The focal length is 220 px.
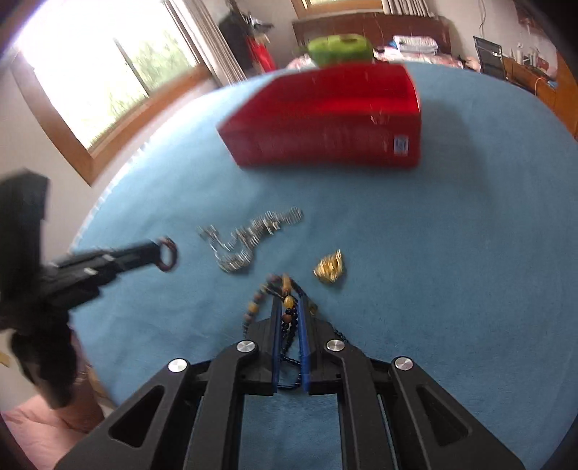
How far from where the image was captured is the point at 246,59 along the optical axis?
5.605ft

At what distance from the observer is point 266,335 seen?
0.087 metres

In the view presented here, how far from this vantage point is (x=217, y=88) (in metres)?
1.649

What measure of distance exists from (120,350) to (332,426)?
258 mm

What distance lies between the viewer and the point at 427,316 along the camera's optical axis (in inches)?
5.07

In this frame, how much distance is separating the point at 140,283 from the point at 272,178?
221mm

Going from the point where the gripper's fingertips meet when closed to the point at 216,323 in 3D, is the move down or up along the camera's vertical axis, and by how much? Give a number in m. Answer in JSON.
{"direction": "down", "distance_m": 0.031}

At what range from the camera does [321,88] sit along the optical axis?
0.343 meters

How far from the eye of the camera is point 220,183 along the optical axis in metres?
0.292

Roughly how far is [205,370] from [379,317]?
0.119m

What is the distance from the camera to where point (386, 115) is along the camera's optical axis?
16.3cm

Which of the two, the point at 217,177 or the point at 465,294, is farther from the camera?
the point at 217,177

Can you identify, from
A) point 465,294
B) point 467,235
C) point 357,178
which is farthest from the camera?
point 357,178

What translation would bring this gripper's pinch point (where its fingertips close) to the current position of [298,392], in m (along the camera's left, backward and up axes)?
(-0.006, -0.002, -0.066)

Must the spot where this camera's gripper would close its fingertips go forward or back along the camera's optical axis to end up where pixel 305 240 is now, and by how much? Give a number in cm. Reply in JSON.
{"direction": "forward", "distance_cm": 6.8}

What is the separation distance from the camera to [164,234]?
277 mm

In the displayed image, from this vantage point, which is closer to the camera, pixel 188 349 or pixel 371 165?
pixel 188 349

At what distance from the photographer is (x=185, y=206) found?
29.4 cm

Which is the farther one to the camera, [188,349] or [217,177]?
[217,177]

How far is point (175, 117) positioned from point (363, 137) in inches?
36.44

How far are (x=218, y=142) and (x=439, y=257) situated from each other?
402 millimetres

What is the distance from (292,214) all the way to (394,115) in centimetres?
13.9

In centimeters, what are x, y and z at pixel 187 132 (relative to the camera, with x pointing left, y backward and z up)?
(28.2, -51.2, 31.6)

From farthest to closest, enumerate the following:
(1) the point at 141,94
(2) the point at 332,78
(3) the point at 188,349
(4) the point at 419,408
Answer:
(1) the point at 141,94
(2) the point at 332,78
(3) the point at 188,349
(4) the point at 419,408

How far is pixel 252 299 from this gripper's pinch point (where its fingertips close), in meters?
0.063

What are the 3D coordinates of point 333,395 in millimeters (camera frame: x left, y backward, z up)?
(-30, -123, -101)

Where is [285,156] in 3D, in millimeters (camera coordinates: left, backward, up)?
(4, -253, 109)
